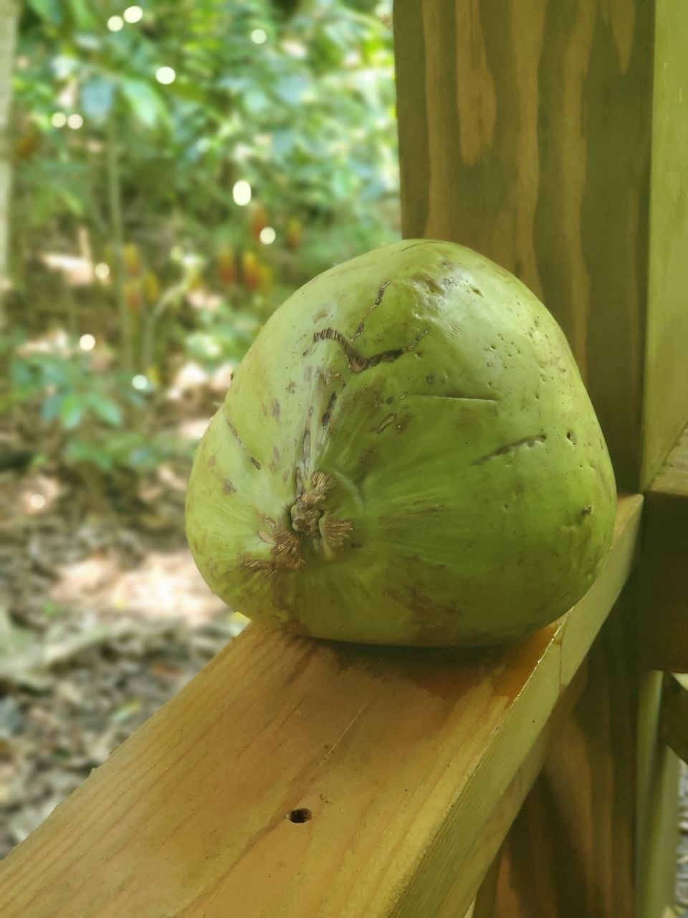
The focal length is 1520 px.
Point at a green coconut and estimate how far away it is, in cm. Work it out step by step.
Pixel: (406, 460)
Edges: (193, 556), (579, 383)
Size in the image = √((579 − 193)² + (556 − 383)²) = 423 px
Real size ≈ 17.5 cm
Distance = focal length × real size ÷ size in the image = 1520 × 17.5 ÷ 423 = 62.9 cm
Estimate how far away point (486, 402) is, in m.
0.625
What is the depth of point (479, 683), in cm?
64.8
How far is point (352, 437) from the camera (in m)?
0.616
